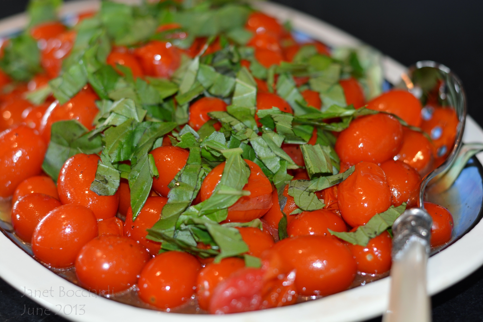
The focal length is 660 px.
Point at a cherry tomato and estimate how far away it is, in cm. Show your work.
Position in the image: (314, 264)
Edge pixels: (267, 252), (354, 273)
Size in the image = sqrt((354 - 267)**2 + (273 - 252)**2) = 89 px
Actual size ~ 3.1 cm
Depth = focal length * actual size / size in the image = 660 * 3.1 / 89 = 23.0 cm
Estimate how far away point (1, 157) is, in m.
0.27
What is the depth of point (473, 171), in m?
0.27
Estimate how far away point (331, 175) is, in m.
0.26
